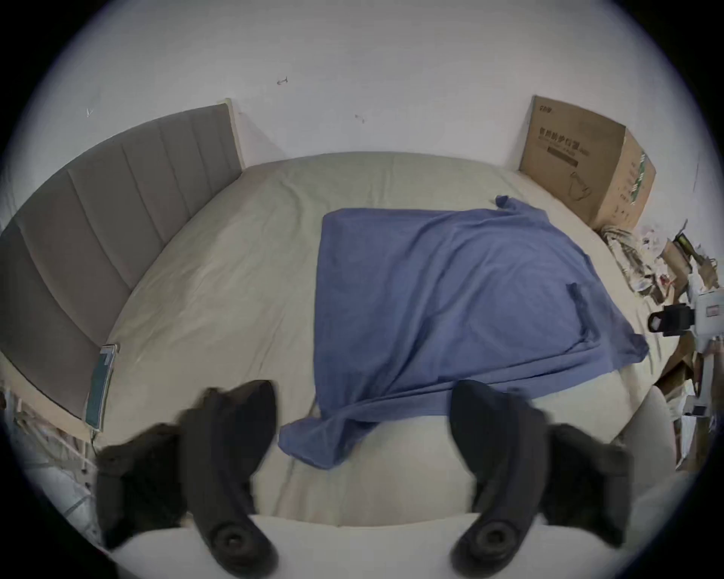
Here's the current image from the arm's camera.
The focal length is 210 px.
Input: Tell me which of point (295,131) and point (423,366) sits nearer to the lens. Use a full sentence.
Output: Of point (295,131) and point (423,366), the camera is closer to point (423,366).
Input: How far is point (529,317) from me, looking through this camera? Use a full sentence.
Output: Looking through the camera, point (529,317) is about 0.250 meters away.
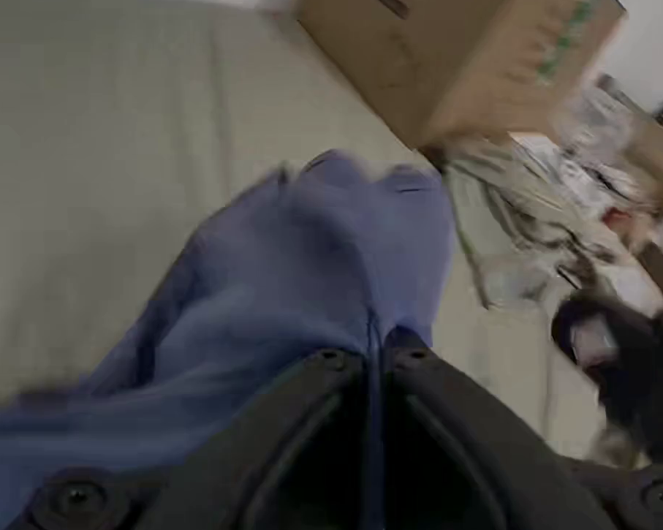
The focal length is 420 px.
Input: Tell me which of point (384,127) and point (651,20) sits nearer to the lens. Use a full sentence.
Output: Of point (384,127) and point (651,20), the camera is closer to point (384,127).
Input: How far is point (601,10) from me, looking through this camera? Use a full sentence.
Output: Looking through the camera, point (601,10) is about 0.684 meters away.
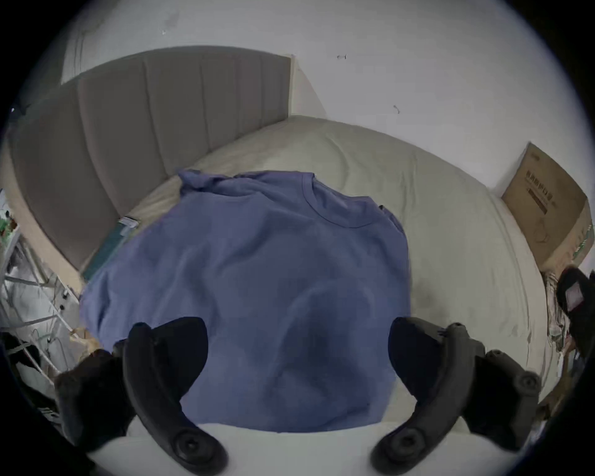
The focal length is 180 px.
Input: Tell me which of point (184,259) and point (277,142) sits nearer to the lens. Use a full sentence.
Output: Of point (184,259) and point (277,142), the camera is closer to point (184,259).
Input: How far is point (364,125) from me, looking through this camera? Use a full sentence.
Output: Looking through the camera, point (364,125) is about 0.797 meters away.
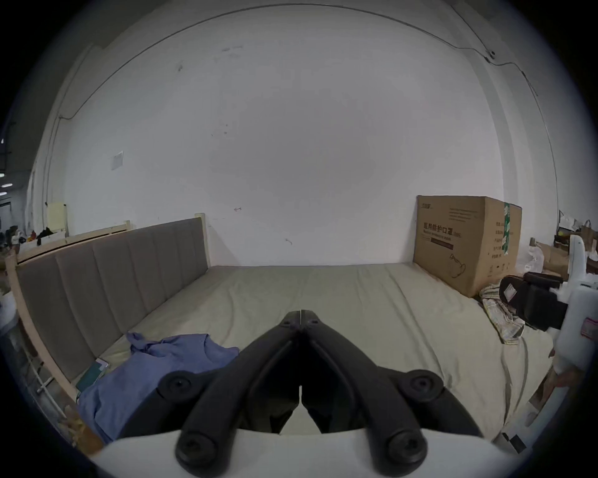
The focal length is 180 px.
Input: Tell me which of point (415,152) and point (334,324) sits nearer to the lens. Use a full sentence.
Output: Of point (415,152) and point (334,324), the camera is closer to point (334,324).
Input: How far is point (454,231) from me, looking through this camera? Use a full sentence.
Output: Looking through the camera, point (454,231) is about 0.725 meters away.
